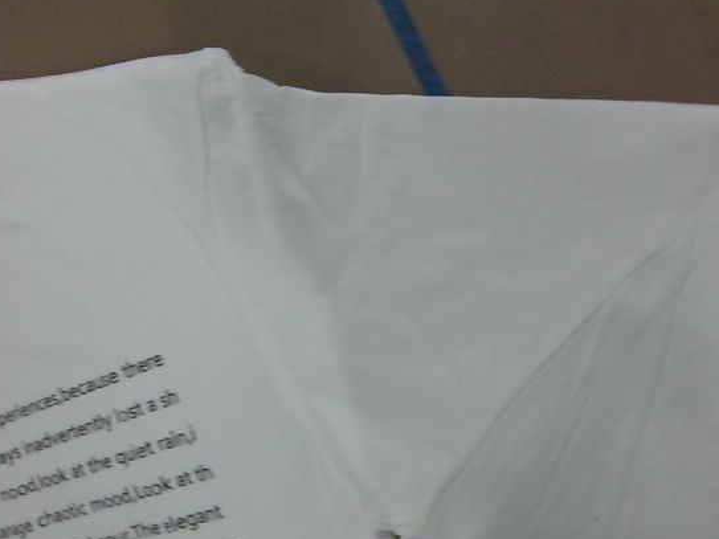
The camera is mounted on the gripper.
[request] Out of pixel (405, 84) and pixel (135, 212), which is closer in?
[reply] pixel (405, 84)
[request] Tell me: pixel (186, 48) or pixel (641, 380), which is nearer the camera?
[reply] pixel (641, 380)
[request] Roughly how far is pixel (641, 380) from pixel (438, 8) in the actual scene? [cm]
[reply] 18.9
